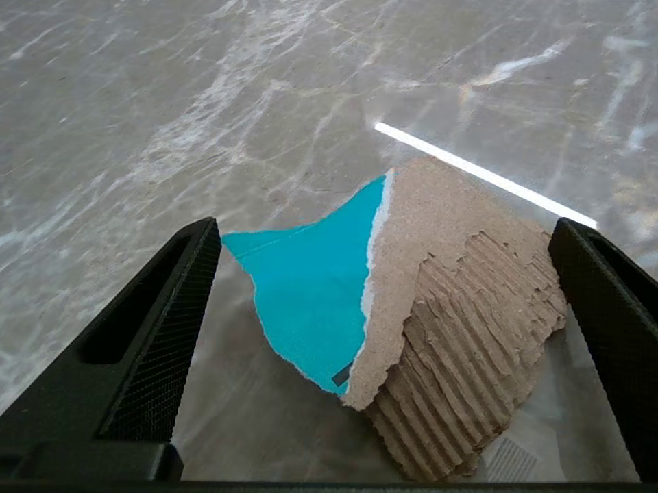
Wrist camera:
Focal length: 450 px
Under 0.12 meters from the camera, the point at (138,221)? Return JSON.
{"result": false}
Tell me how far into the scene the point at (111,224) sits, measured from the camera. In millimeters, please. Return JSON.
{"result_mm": 170}
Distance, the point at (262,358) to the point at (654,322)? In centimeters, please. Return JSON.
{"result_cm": 10.0}
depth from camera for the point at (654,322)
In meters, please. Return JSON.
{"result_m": 0.083}
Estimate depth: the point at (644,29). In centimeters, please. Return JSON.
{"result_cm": 17.0}
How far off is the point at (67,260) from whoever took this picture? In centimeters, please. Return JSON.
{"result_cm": 16.5}
